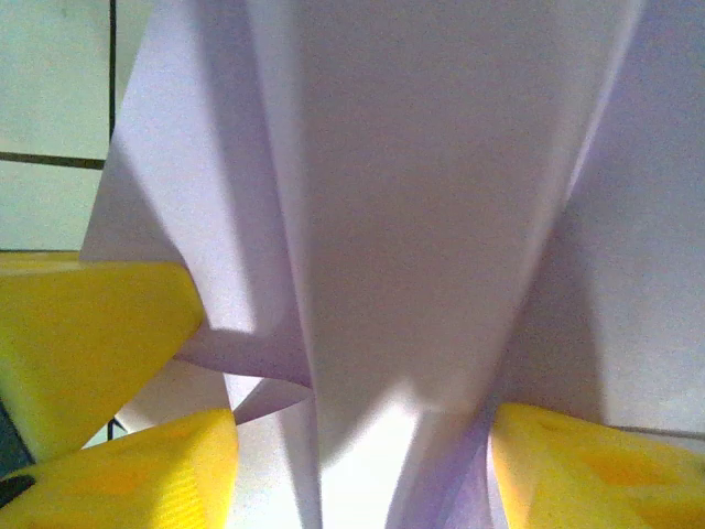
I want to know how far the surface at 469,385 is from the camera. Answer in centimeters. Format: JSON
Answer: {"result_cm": 9.1}
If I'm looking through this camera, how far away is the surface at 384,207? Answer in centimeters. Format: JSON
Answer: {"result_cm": 8.7}
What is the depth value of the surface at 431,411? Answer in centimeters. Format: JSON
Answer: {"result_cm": 9.5}
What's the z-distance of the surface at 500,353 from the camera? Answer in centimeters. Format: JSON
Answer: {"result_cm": 8.9}
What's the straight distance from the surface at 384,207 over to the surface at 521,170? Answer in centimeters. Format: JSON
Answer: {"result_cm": 2.7}
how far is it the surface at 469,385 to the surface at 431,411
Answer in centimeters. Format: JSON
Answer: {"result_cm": 1.0}
